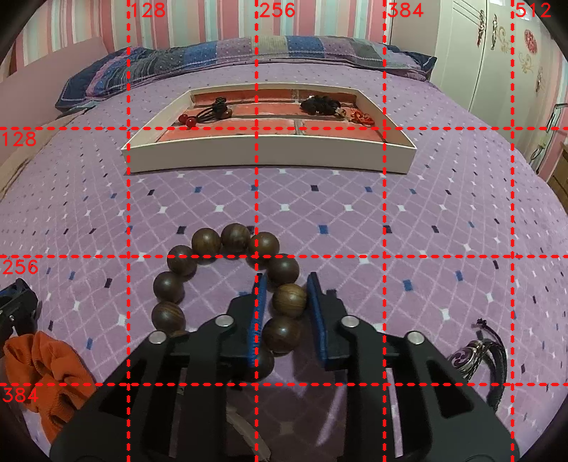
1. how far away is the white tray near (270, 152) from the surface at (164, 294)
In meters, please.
0.156 meters
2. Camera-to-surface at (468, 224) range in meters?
0.162 meters
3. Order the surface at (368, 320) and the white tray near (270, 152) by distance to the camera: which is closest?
the surface at (368, 320)
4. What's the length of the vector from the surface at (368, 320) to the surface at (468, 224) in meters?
0.156 meters
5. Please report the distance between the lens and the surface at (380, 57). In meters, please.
0.811 meters
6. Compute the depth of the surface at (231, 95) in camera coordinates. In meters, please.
0.360 meters
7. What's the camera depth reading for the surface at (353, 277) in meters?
0.133 meters
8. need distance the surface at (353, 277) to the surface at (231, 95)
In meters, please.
0.391 meters
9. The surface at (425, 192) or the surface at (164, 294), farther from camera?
the surface at (425, 192)
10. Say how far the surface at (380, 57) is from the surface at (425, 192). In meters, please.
1.109 meters
